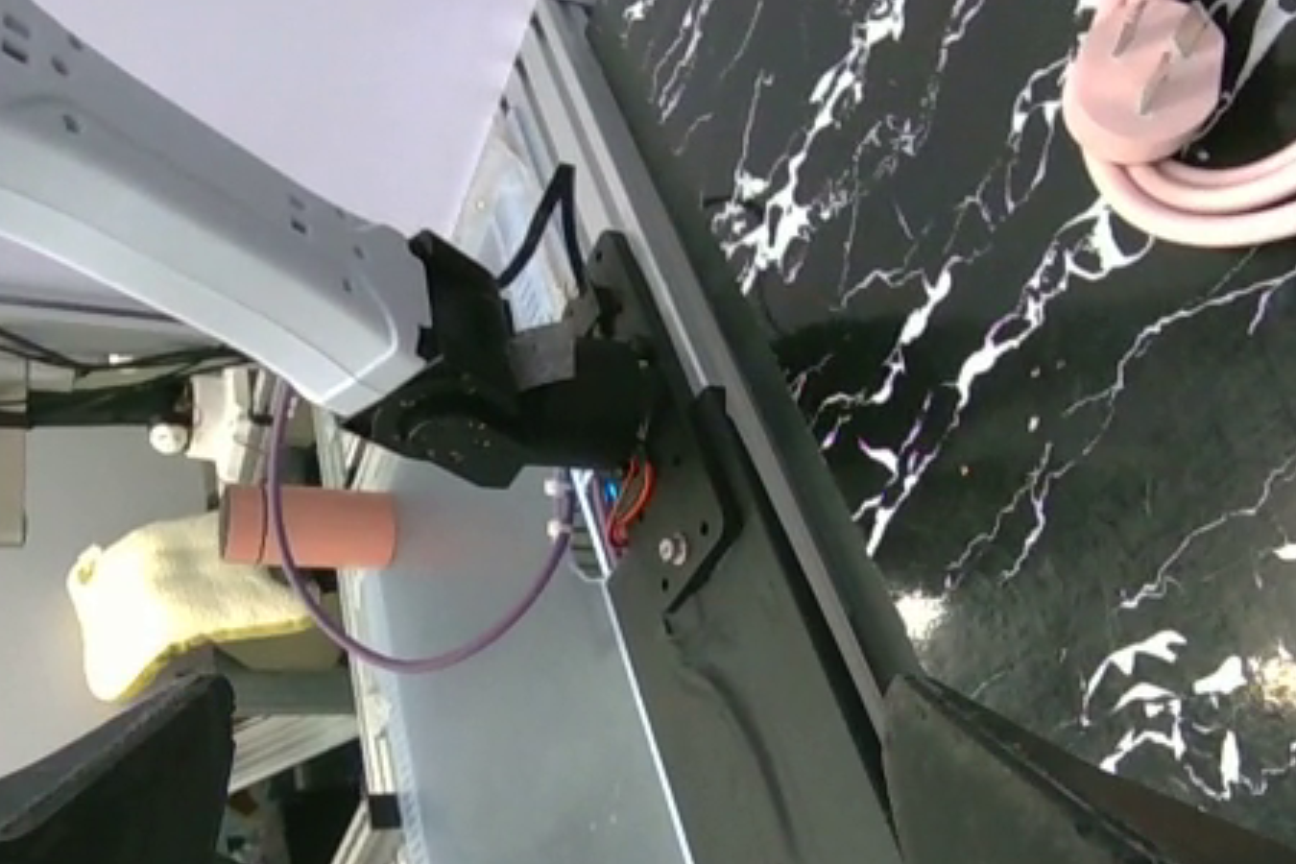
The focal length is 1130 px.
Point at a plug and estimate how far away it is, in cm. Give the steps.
Position in the image: (1144, 87)
Opposite edges: (1143, 1), (1143, 162)
Apparent size = 162 - 1 = 161 px
True size: about 3.9 cm
Distance = focal length * true size / apparent size = 1130 * 3.9 / 161 = 27.4 cm
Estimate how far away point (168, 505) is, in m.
2.58
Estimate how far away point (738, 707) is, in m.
0.47
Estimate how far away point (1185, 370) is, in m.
0.29
